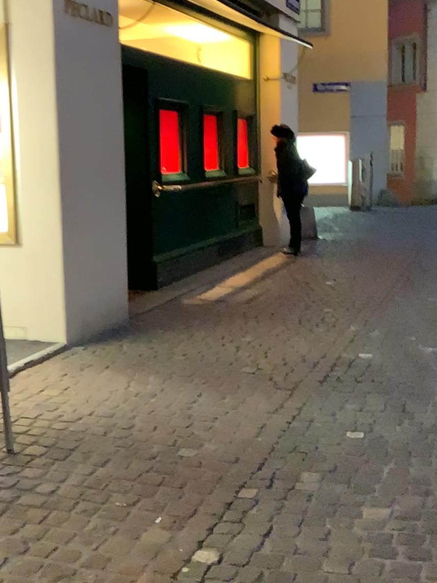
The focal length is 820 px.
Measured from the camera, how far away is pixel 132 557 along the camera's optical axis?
9.04 ft

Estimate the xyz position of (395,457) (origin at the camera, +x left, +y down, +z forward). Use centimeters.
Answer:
(-73, 68, 347)

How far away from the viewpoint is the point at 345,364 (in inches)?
193

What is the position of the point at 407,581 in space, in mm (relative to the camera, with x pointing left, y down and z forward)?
(-556, 851, 2512)

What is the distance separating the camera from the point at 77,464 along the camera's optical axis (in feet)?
11.5

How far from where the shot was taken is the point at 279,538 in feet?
9.32

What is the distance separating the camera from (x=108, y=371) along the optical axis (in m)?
4.80

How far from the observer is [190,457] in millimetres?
3588

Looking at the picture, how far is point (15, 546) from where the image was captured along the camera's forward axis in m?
2.82

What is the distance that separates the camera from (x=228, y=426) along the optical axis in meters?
3.97

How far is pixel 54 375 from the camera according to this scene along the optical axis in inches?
185
